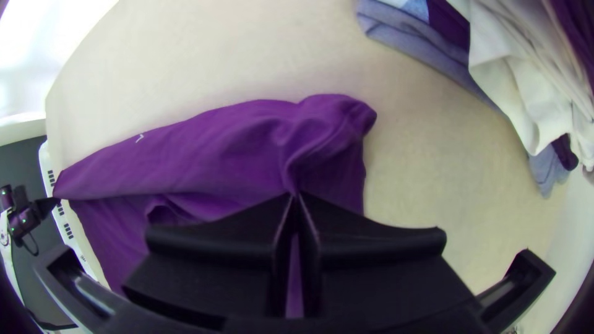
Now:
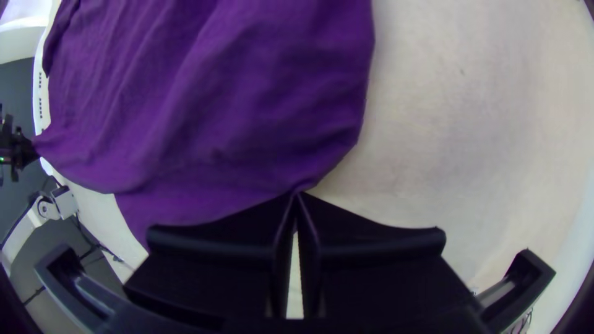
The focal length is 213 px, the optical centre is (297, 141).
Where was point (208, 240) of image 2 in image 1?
on the gripper
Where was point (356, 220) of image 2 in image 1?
on the gripper
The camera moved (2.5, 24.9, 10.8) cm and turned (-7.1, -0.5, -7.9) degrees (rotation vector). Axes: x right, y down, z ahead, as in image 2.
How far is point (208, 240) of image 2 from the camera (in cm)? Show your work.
Same point in image 1: it moves with the camera, so can't triangulate
Estimated depth ≈ 3.8 cm
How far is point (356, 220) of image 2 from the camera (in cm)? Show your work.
Same point in image 1: it moves with the camera, so can't triangulate
Estimated depth ≈ 5.8 cm
